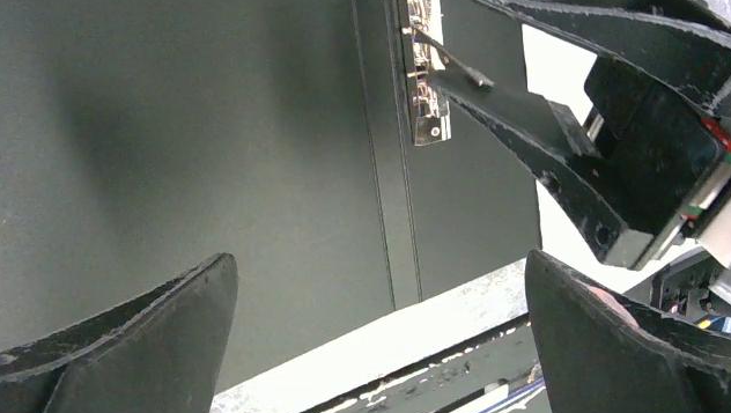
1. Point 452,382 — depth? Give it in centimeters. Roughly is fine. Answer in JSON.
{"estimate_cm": 37}
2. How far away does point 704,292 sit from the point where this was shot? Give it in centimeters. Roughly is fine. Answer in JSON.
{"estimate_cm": 50}
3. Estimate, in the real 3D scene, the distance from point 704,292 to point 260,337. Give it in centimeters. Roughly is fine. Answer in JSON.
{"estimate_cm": 46}
